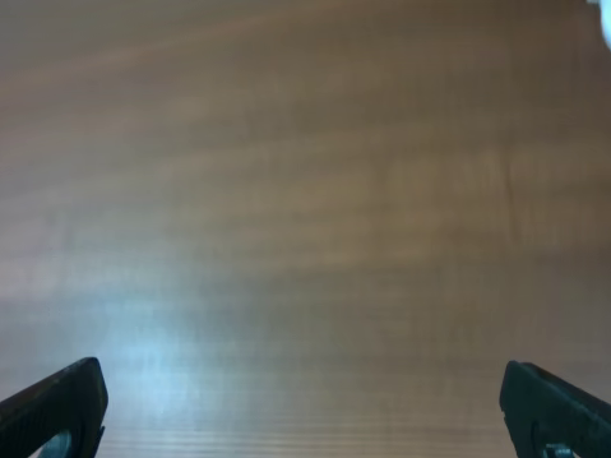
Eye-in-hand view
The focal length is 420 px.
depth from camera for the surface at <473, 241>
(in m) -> 0.328 m
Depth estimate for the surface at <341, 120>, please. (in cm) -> 42.2 cm
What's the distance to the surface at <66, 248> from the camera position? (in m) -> 0.442 m
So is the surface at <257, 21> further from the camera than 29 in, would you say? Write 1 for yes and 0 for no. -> 0
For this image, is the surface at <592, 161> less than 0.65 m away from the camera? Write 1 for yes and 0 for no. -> 1
